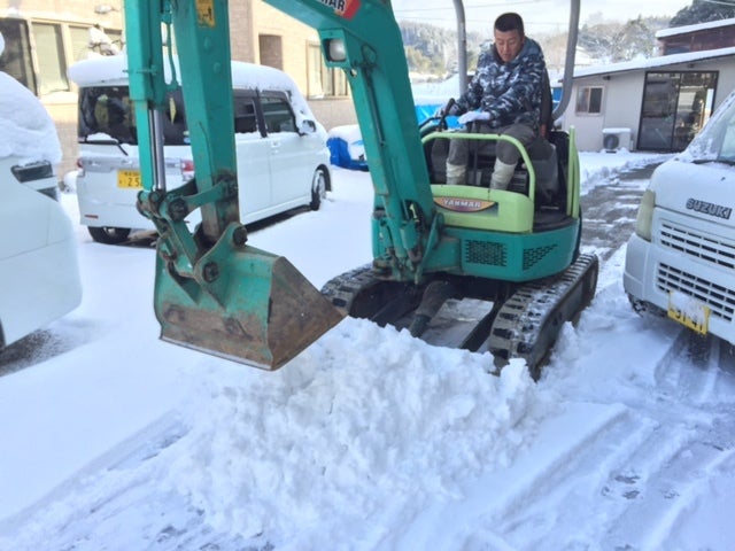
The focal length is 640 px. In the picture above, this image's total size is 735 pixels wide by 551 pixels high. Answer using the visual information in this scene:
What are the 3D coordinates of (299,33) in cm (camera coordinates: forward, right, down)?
(1933, -205, -725)

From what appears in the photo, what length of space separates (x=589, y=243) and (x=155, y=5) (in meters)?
6.73

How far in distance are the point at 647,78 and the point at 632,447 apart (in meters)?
19.6

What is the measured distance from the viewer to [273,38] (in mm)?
18625

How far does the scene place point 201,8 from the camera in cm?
271

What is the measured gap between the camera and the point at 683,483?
3.15 metres

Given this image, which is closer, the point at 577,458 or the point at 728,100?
the point at 577,458

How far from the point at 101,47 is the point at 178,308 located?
11.6m

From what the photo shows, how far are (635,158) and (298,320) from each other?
17730 mm

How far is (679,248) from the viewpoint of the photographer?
175 inches

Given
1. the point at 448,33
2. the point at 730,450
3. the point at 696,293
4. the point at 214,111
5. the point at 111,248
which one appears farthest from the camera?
the point at 448,33

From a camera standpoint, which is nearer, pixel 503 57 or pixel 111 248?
pixel 503 57

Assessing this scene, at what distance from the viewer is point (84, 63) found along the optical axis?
7.57 meters

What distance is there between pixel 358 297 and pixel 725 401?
246cm

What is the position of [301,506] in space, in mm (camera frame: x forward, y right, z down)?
(2871, -294, 1030)

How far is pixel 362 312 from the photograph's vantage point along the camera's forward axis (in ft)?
15.8

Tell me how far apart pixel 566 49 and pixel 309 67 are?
15632 mm

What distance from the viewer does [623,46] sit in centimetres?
5716

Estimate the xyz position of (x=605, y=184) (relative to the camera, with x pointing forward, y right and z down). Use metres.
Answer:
(13.88, 5.13, -1.97)

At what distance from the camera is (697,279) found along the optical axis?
167 inches

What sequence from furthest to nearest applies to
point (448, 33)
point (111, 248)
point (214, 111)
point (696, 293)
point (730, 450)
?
point (448, 33), point (111, 248), point (696, 293), point (730, 450), point (214, 111)

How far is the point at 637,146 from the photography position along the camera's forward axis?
20.6 meters

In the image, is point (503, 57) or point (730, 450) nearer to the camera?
point (730, 450)
